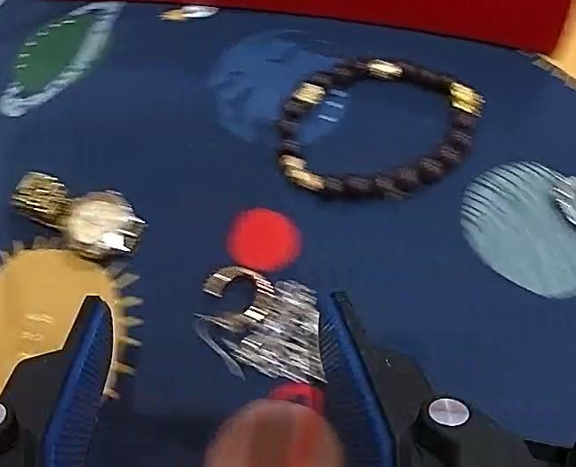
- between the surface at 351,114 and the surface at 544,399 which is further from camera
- The surface at 351,114
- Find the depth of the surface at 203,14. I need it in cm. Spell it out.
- Twenty-one centimetres
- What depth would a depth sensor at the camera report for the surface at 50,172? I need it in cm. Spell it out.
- Eighteen centimetres
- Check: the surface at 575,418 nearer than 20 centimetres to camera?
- Yes
